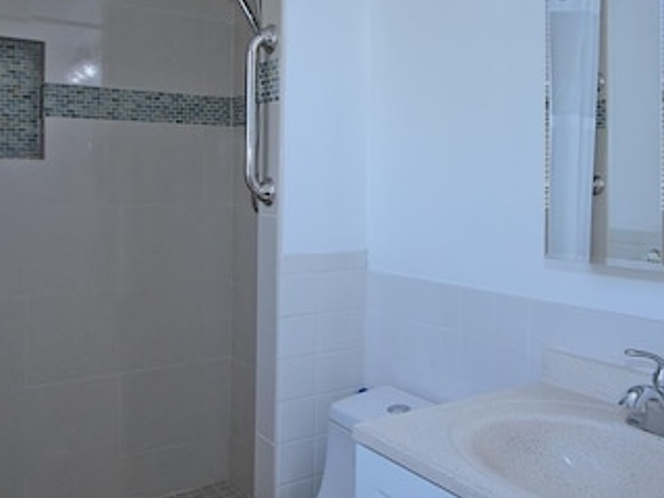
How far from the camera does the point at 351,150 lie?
217 centimetres

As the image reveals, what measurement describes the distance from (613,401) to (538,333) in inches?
9.7

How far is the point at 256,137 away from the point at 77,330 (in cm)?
111

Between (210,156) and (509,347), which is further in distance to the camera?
(210,156)

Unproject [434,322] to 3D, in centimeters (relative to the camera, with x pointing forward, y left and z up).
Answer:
(193, -28, -20)

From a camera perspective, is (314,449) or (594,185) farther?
(314,449)

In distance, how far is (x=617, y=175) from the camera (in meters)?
1.42

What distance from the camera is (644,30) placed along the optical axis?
4.42ft

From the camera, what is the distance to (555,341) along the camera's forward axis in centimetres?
156

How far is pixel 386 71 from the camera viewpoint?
2095mm

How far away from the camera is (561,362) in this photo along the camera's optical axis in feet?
4.98

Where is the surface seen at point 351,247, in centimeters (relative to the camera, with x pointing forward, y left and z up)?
(219, -6, 1)

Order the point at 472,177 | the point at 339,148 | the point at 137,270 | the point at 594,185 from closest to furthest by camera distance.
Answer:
1. the point at 594,185
2. the point at 472,177
3. the point at 339,148
4. the point at 137,270

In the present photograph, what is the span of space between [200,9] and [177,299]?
1166 millimetres

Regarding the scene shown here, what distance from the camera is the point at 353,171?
7.15ft

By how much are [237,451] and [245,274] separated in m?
0.73

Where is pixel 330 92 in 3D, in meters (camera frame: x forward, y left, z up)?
(2.11, 0.00, 0.47)

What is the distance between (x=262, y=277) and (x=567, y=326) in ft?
3.17

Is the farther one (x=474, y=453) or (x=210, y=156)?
(x=210, y=156)

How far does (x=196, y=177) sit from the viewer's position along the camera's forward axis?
115 inches

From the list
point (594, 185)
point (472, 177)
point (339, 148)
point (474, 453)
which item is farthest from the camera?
point (339, 148)

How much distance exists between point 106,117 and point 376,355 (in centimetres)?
138

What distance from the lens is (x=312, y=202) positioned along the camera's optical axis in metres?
2.11
